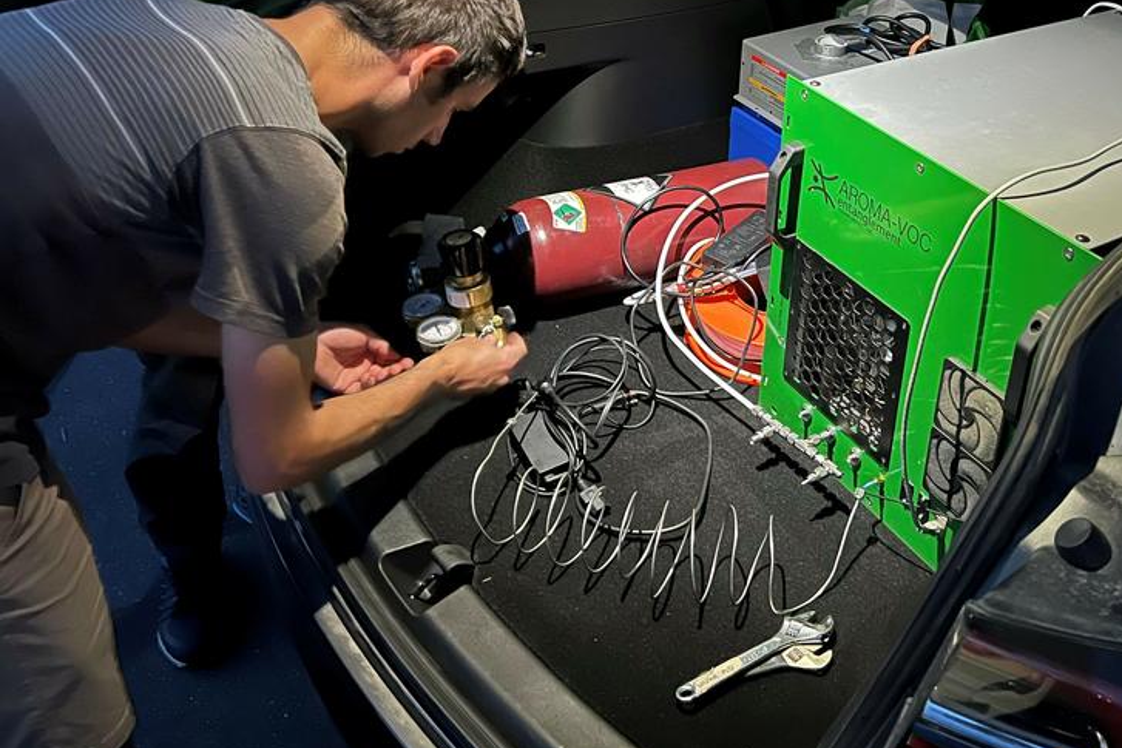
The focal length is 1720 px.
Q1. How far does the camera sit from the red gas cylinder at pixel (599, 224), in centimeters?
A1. 239.0 centimeters

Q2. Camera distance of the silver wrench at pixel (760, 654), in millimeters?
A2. 1875 millimeters

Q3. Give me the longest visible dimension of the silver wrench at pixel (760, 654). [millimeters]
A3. 189 millimeters

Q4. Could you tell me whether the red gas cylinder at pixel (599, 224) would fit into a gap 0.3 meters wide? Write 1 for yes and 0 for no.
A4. 1

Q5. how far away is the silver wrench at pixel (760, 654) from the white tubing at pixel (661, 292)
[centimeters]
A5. 58.2 centimeters

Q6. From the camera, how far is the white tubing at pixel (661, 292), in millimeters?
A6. 2294 millimeters

